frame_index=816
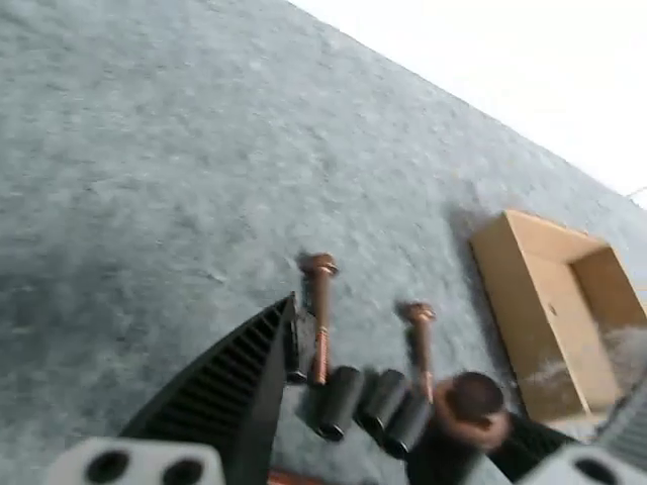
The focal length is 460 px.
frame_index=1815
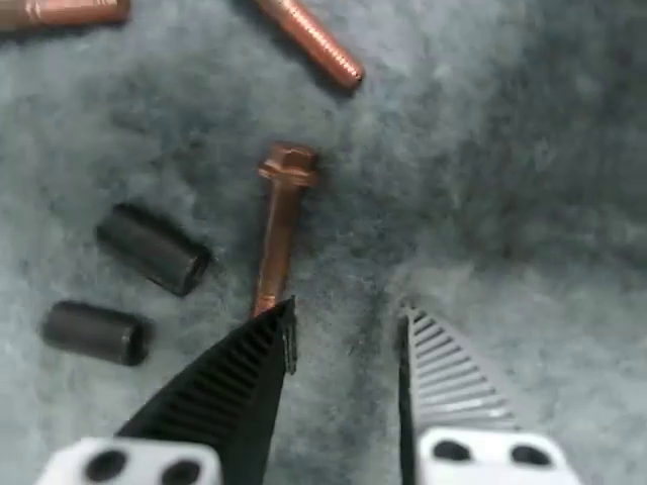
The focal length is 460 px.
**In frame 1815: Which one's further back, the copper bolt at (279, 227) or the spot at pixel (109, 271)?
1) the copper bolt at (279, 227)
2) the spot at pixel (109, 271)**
2

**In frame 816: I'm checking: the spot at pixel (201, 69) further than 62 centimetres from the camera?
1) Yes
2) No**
2

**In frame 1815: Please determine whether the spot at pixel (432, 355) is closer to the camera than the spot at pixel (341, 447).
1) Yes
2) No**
1

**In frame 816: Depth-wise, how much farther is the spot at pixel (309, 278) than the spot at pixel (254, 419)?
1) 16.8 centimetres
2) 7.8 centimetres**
1

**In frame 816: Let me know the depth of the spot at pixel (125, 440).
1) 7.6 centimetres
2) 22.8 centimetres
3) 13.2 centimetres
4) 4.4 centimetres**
1

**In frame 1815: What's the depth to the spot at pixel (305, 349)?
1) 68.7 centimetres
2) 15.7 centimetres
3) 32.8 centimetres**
2

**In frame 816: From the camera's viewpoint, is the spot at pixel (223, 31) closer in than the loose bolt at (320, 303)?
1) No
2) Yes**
1

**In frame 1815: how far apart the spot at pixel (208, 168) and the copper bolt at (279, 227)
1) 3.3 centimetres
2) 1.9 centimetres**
1

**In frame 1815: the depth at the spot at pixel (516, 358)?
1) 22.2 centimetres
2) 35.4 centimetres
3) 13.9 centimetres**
3

